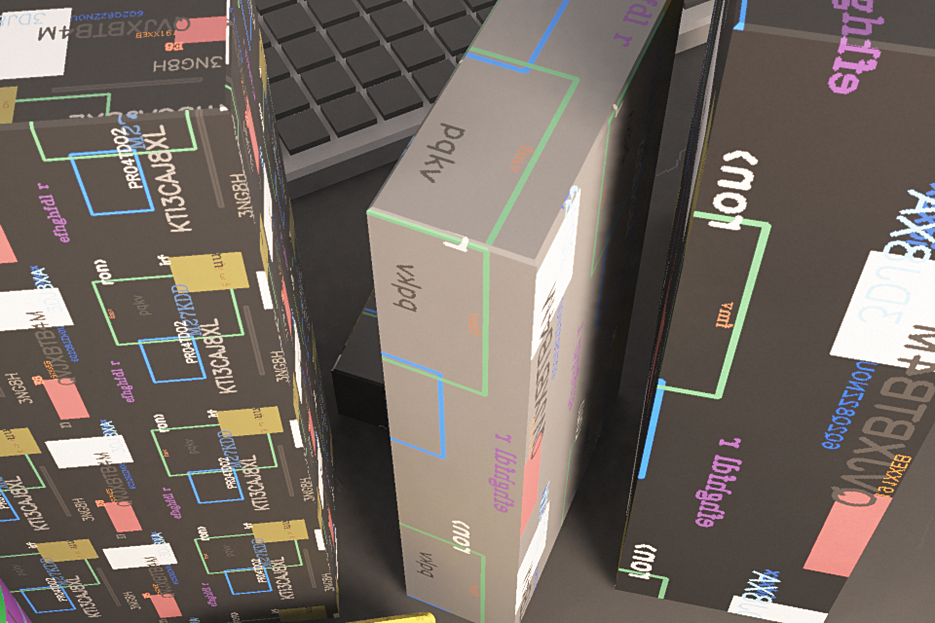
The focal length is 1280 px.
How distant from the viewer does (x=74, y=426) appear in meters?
0.279

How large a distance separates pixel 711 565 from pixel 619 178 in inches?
4.97

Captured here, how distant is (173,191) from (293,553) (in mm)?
145

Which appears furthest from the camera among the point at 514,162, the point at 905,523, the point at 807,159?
the point at 905,523

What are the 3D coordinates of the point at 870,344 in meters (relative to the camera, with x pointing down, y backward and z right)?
(0.007, -0.262, 0.083)

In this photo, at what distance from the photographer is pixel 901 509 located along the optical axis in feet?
1.301

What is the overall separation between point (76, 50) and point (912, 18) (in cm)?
13.8

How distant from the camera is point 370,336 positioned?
0.404 meters

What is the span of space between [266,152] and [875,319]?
0.421 ft

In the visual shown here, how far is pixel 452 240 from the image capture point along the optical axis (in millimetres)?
235

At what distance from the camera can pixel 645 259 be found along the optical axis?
455 millimetres

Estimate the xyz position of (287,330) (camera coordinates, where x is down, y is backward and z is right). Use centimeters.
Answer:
(0.4, -28.2, -4.0)

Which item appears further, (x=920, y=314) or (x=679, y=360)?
(x=679, y=360)

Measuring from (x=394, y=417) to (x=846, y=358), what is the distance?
0.333ft

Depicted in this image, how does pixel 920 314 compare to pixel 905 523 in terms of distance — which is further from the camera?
pixel 905 523

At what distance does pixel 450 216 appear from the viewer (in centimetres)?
23.7

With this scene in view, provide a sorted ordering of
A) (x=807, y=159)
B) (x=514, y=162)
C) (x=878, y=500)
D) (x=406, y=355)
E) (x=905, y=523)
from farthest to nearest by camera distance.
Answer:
(x=905, y=523)
(x=878, y=500)
(x=406, y=355)
(x=514, y=162)
(x=807, y=159)

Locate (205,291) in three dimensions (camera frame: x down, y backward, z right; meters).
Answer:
(-0.004, -0.246, -0.050)

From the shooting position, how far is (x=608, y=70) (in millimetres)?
260

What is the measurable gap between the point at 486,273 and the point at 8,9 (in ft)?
0.317

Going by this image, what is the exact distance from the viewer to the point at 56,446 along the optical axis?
285 millimetres

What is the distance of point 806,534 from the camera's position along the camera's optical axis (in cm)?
33.0

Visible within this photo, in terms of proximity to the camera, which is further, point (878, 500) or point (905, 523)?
point (905, 523)
